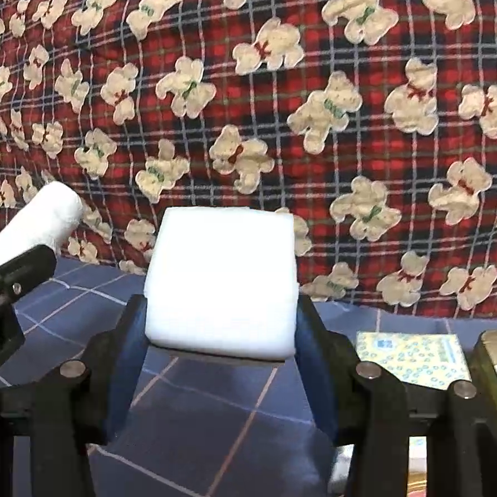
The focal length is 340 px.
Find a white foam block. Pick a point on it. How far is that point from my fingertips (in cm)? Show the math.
Where the fingertips would meet: pixel (220, 308), depth ≈ 12.9 cm
White foam block: pixel (221, 282), depth ≈ 11.6 cm
Ahead = object depth - fingertip depth = 11.6 - 12.9 = -1.3 cm
Right of the fingertips ≈ 0.0 cm
Down from the fingertips ≈ -1.3 cm
Total distance = √(ahead² + right² + down²) = √((-1.3)² + 0.0² + (-1.3)²) = 1.8 cm
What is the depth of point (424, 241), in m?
0.323
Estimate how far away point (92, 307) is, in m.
0.390
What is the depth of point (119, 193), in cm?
44.6
